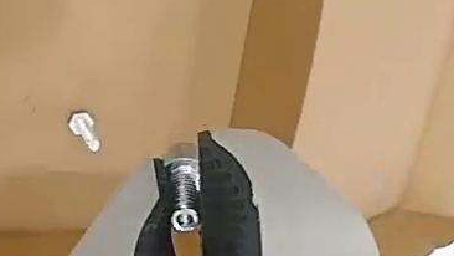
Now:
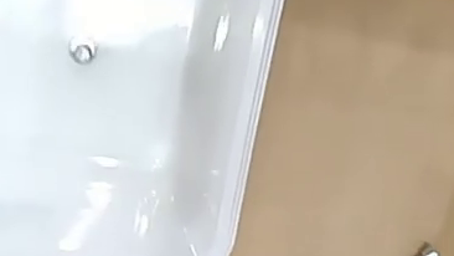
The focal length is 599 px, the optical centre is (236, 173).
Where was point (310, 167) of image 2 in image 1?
out of view
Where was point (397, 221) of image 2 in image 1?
out of view
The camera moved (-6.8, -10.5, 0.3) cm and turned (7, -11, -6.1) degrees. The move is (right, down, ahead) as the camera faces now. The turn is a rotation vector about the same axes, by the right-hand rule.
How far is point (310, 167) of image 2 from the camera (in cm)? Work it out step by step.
Same point in image 1: out of view, so can't triangulate
Estimated depth ≈ 33.9 cm
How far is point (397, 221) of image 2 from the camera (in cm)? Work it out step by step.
Same point in image 1: out of view, so can't triangulate
Estimated depth ≈ 36.2 cm
